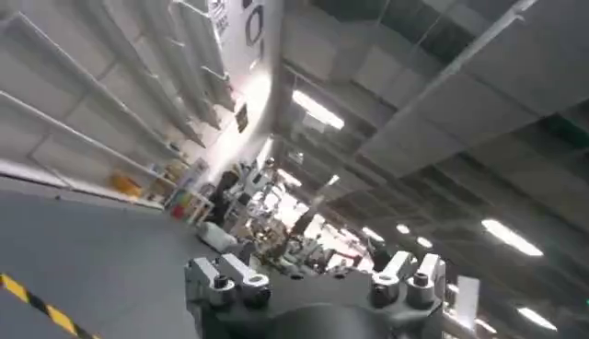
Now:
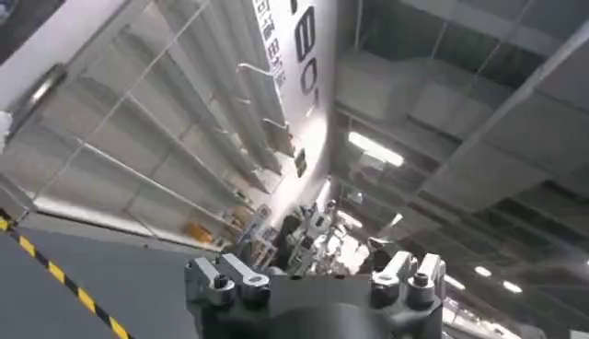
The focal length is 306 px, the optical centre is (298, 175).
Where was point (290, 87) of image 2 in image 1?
[232, 34]
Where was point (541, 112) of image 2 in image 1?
[465, 89]
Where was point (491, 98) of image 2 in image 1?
[426, 70]
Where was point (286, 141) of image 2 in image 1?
[226, 94]
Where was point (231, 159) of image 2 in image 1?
[163, 108]
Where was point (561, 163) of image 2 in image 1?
[475, 137]
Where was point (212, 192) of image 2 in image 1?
[140, 142]
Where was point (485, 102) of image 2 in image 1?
[420, 74]
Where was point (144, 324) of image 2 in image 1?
[50, 280]
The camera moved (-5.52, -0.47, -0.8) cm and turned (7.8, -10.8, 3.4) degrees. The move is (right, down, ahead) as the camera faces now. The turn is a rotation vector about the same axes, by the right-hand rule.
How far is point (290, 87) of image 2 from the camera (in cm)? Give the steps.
Same point in image 1: (232, 34)
Lens distortion: small
Without the rotation = (232, 34) rotated by (-7.8, 10.8, -3.4) degrees = (286, 87)
Disparity in x = 286 - 290 = -4 px, too small to triangulate
Depth ≈ 401.0 cm
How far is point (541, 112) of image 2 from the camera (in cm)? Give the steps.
Same point in image 1: (465, 89)
Lens distortion: small
Without the rotation = (465, 89) rotated by (-7.8, 10.8, -3.4) degrees = (537, 112)
Disparity in x = 537 - 541 = -4 px, too small to triangulate
Depth ≈ 313.7 cm
